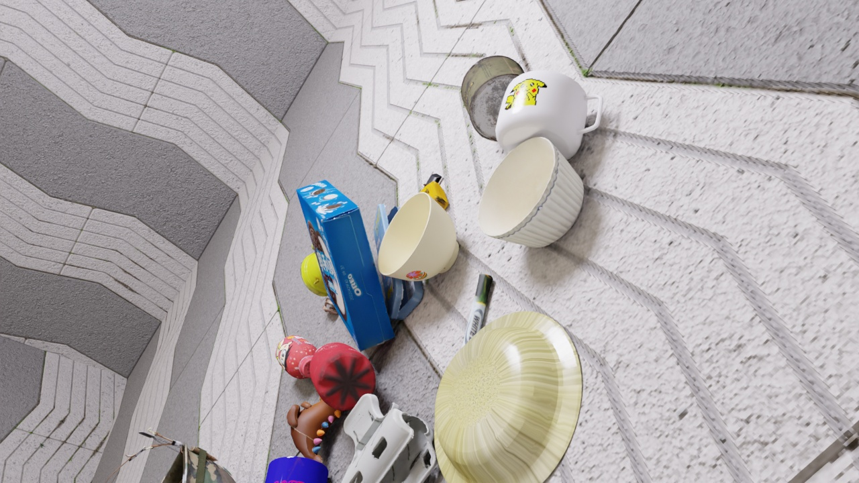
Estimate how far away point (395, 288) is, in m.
0.877
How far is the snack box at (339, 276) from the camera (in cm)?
90.7
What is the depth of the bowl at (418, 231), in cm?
80.2
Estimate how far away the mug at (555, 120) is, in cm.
66.9
